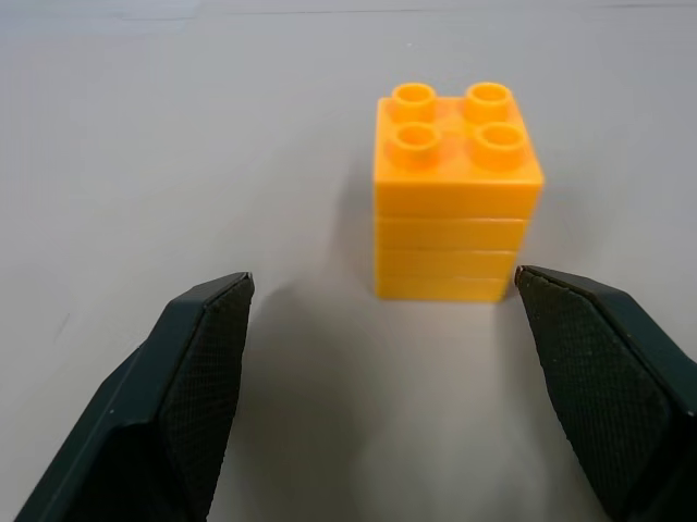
The distance from the camera to point (511, 498) comes out to 0.078 metres.
The depth at point (393, 140) is 0.081 metres.
In this image, the depth of point (454, 344) is roughly 0.099 metres.
The range from the camera to point (417, 170) is 0.081 metres.
The distance between the lens and point (73, 307) is 0.108 metres.
